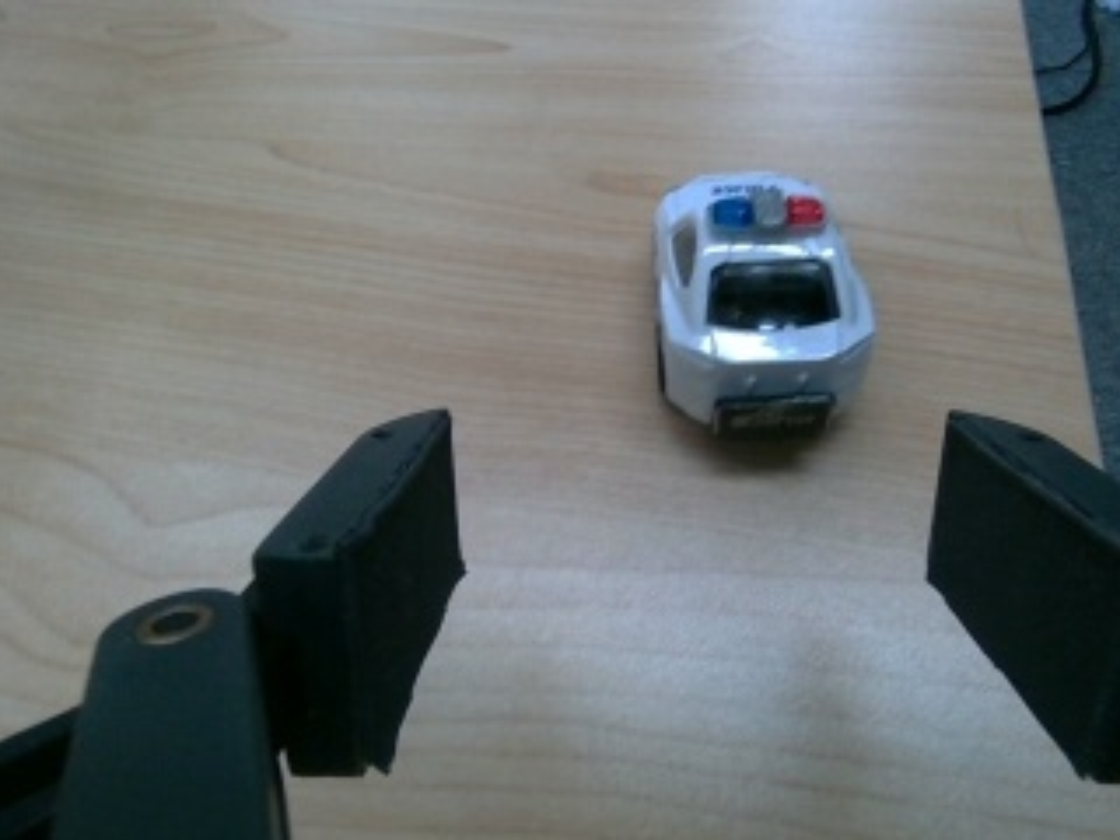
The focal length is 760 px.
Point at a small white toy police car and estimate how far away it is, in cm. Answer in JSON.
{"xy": [768, 320], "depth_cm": 13.9}
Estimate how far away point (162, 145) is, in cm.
21.2
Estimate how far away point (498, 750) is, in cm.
13.0
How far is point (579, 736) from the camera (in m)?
0.130
